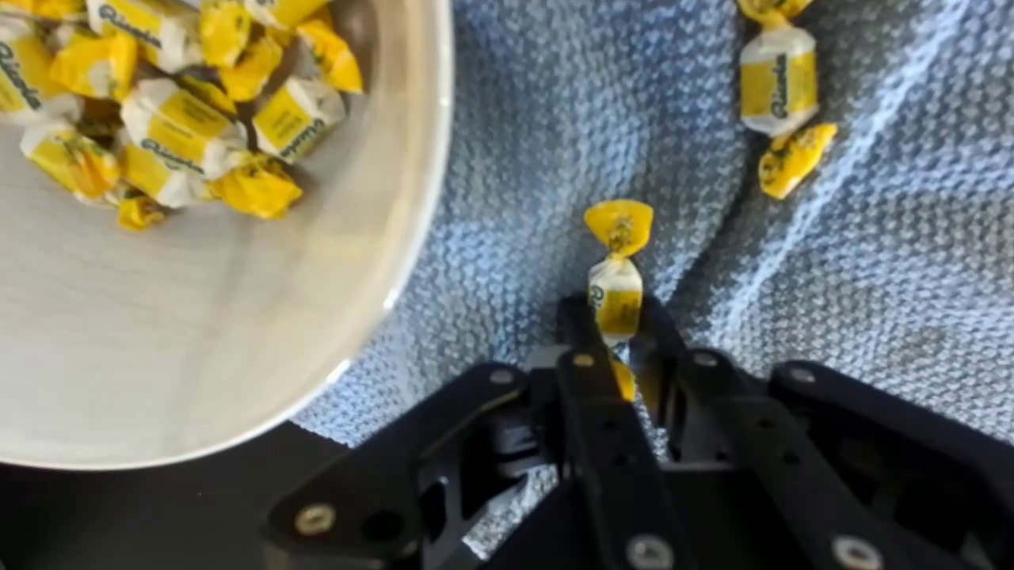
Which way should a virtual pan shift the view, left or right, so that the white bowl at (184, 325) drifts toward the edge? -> right
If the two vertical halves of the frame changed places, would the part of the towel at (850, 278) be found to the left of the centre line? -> yes
